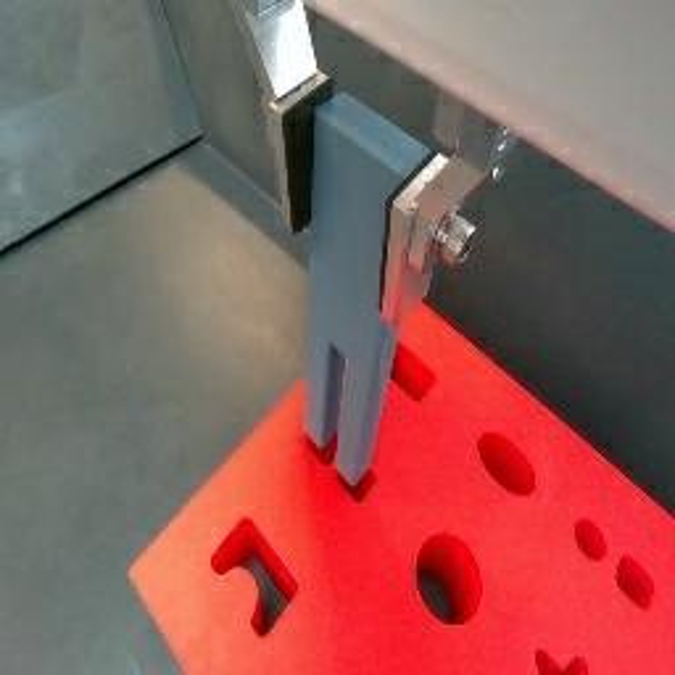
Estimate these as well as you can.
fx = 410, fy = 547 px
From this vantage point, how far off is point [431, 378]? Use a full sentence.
Point [431, 378] lies at roughly 281 millimetres from the camera.
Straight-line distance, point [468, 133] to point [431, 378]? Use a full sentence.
The Euclidean distance from point [468, 133] to point [431, 378] measures 195 millimetres.
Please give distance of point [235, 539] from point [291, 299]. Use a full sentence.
From point [235, 539] to point [291, 299] it is 180 millimetres.
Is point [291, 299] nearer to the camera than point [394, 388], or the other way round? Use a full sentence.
Between point [394, 388] and point [291, 299], the one that comes first in depth is point [394, 388].
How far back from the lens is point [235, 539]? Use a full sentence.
The distance between the lens and point [235, 539] is 223 millimetres.
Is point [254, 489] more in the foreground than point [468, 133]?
No
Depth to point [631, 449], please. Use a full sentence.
From where the picture was taken, point [631, 449] is about 282 millimetres away.
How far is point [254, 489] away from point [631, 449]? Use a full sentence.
Measured in 3D, the distance from point [254, 489] to point [631, 449] is 257 millimetres.
